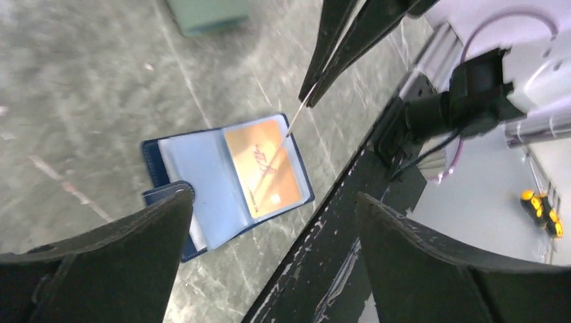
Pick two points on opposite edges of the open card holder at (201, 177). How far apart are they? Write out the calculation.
Actual size ≈ 10.1 cm
Edge pixels: (205, 130), (244, 233)
Size in the image = √((244 - 205)² + (233 - 130)²) = 110 px
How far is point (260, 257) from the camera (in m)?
0.290
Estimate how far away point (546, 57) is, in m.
0.287
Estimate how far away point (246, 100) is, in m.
0.311
